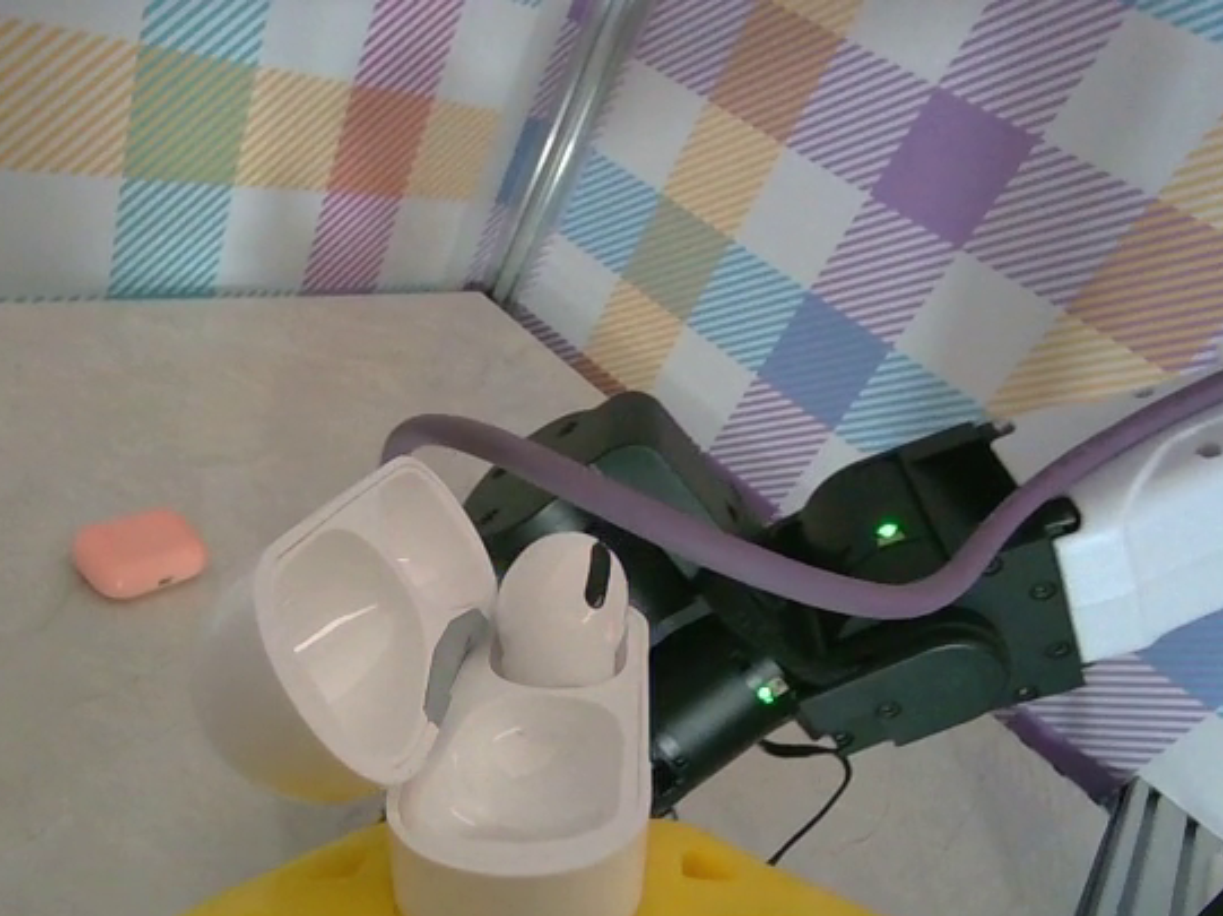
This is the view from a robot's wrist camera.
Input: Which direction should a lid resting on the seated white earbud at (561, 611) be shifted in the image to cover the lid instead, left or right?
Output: Left.
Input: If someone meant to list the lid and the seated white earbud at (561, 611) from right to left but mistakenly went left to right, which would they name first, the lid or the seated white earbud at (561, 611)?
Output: The lid.
